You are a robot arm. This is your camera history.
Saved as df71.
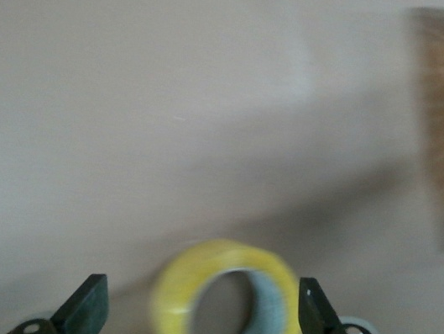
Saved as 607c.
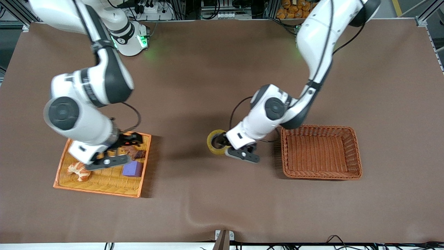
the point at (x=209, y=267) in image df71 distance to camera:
0.25 meters
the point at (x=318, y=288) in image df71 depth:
0.14 meters
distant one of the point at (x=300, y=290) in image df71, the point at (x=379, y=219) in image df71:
The point at (x=379, y=219) in image df71
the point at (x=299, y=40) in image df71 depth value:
0.33 meters
